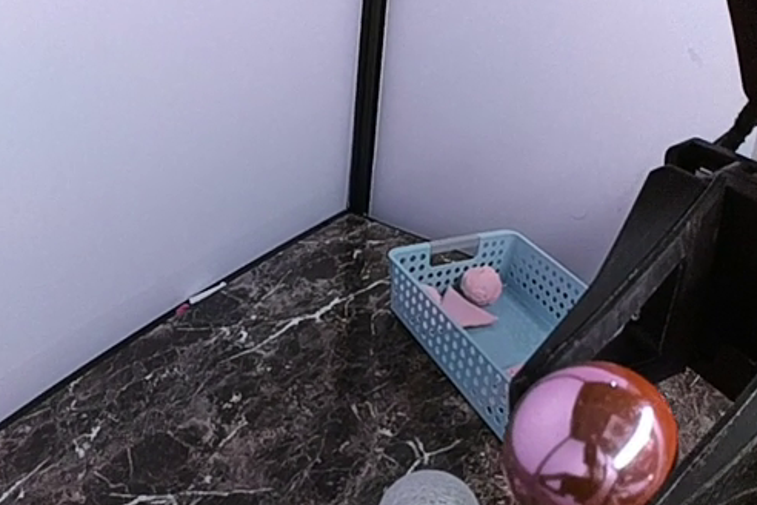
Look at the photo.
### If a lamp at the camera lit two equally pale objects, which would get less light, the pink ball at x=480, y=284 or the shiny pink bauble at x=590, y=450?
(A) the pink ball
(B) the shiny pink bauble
A

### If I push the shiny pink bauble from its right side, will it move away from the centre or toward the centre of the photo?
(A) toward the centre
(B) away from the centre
A

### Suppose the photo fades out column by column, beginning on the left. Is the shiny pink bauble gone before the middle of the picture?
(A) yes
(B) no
B

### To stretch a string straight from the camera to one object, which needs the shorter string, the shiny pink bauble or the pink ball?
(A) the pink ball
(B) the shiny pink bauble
B

